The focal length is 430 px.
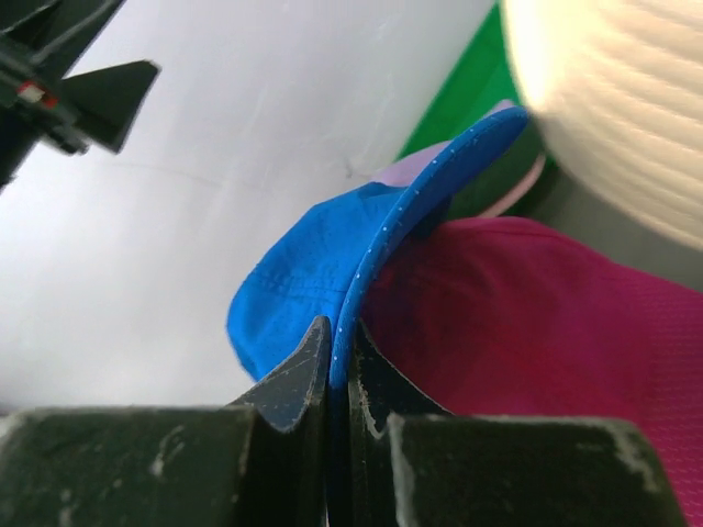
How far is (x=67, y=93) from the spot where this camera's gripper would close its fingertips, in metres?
0.322

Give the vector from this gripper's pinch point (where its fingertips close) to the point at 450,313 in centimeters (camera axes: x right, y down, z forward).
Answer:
(5.1, 0.2, 5.8)

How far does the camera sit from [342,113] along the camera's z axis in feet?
2.139

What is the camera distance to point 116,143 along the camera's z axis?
0.343 metres

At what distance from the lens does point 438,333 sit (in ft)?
0.665

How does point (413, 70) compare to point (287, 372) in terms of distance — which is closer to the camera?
point (287, 372)

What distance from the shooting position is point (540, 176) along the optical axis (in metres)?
0.489

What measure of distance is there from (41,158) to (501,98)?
24.35 inches

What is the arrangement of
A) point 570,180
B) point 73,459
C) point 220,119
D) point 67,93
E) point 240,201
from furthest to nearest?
point 240,201
point 220,119
point 570,180
point 67,93
point 73,459

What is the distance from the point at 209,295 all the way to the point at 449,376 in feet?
1.799

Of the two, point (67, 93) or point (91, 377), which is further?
point (91, 377)

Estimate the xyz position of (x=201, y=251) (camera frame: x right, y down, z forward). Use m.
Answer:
(-0.226, -0.023, 0.647)

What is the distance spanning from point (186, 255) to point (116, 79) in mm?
333

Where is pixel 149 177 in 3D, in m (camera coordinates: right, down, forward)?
(-0.277, -0.124, 0.589)

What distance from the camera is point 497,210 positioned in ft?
1.433

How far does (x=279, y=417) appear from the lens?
69 millimetres

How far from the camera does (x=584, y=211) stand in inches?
16.83

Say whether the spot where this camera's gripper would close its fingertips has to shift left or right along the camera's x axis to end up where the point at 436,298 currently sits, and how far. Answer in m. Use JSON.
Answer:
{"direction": "right", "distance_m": 0.045}

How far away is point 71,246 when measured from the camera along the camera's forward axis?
1.911 ft

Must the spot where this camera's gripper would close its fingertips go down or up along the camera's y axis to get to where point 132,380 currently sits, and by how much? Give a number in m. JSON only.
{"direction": "down", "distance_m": 0.159}

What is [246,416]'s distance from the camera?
3.4 centimetres

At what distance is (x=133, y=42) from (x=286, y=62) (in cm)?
19.3

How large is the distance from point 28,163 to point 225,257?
0.901ft

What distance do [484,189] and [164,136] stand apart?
0.425 m

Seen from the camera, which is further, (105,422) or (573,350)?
(573,350)

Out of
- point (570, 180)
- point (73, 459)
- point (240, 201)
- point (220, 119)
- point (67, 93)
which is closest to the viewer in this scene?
point (73, 459)

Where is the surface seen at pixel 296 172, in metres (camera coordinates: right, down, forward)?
(-0.085, -0.144, 0.658)
